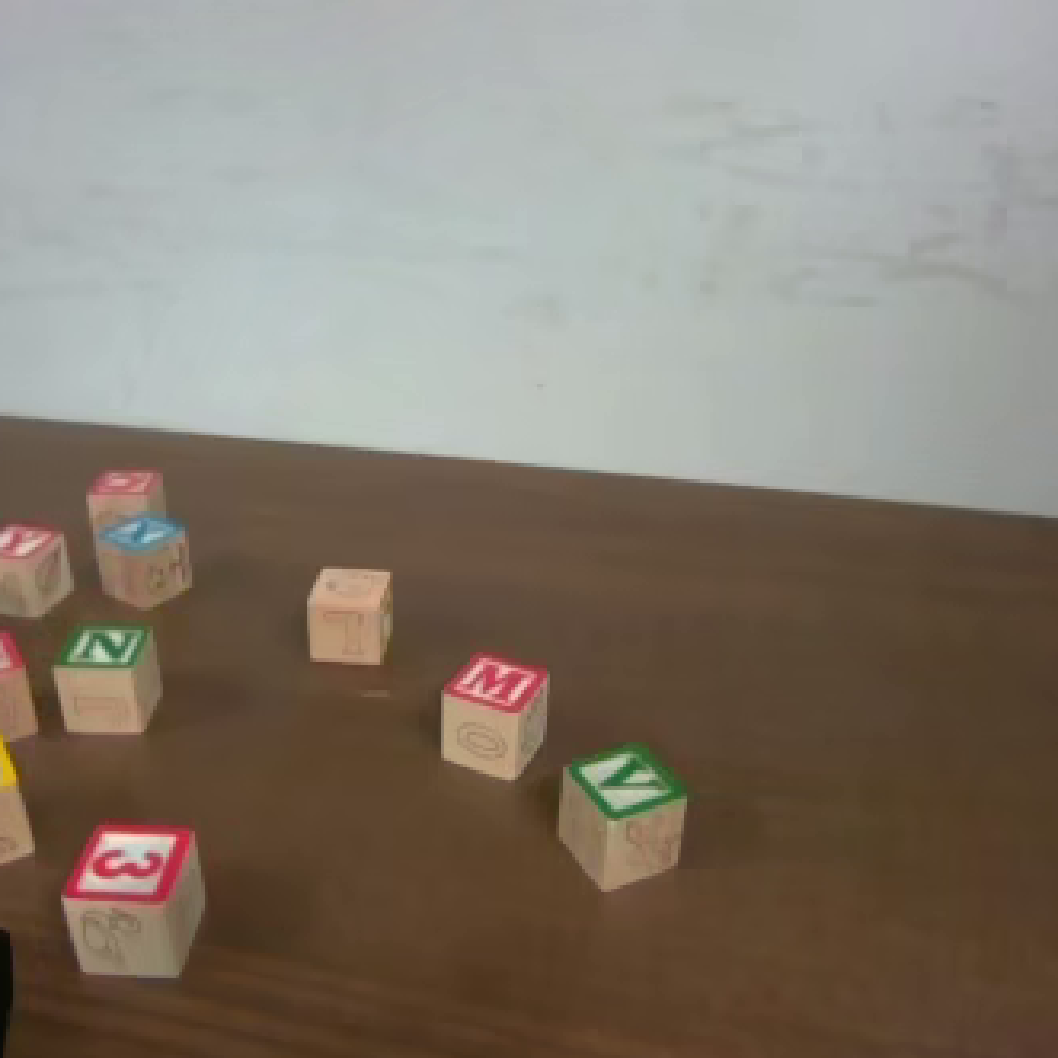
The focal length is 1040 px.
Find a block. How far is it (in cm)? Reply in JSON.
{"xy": [135, 880], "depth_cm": 29.1}
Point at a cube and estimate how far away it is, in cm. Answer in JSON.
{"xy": [618, 787], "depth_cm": 33.1}
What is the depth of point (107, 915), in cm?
28.7
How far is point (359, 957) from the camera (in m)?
0.308
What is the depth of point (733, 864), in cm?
34.5
